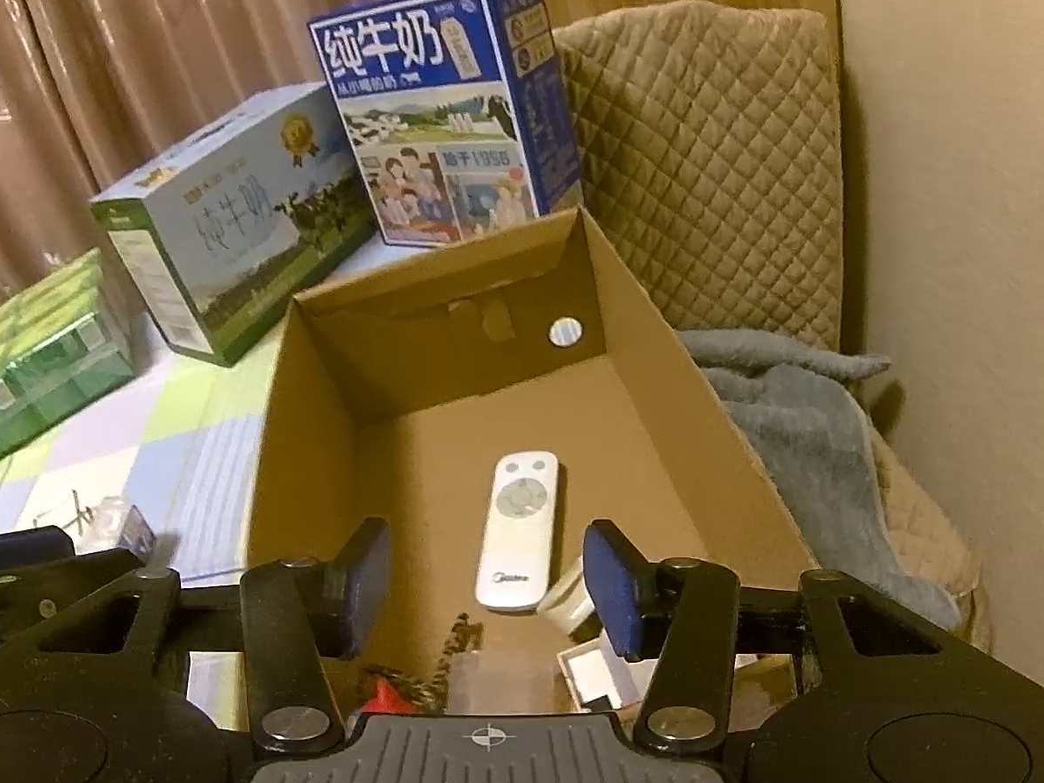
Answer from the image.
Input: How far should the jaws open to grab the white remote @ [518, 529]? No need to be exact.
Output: 4 cm wide.
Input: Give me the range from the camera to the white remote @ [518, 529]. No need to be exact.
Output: 39 cm or so.
